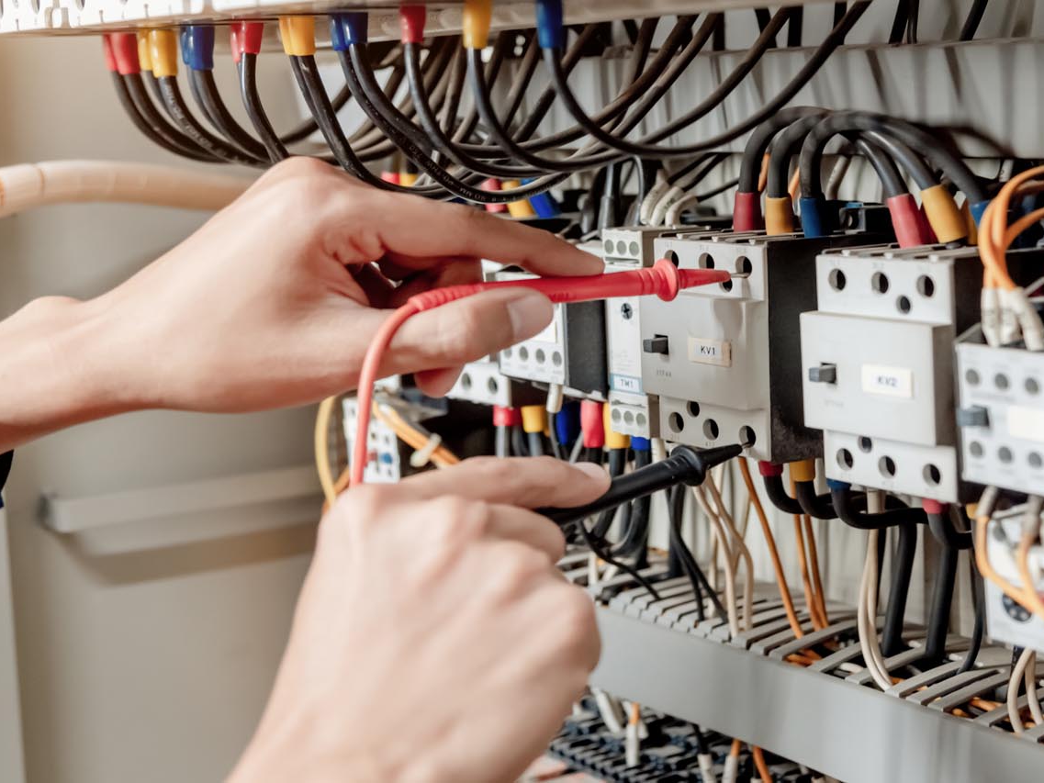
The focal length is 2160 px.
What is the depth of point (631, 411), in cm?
74.3
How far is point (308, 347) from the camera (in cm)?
64.1
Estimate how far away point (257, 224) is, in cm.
63.7
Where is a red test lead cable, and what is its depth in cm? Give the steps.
Position in the image: (550, 288)
Opposite edges: (356, 386), (719, 270)
Size in pixels = sqrt((719 - 356)**2 + (386 - 270)**2) = 381 px
Real size ~ 11.5 cm
Distance from the camera = focal length * real size / size in pixels = 2160 * 11.5 / 381 = 65.2 cm
